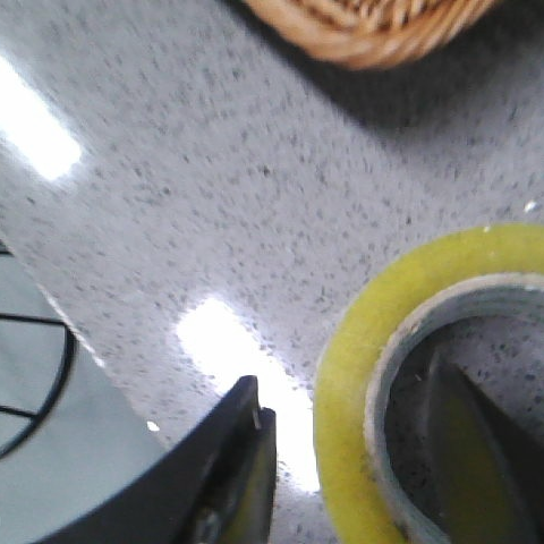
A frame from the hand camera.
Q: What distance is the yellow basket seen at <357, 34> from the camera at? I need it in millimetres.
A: 164mm
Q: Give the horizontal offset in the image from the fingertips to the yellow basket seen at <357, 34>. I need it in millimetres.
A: right: 2mm
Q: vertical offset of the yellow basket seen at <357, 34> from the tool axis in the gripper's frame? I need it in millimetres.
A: up: 75mm
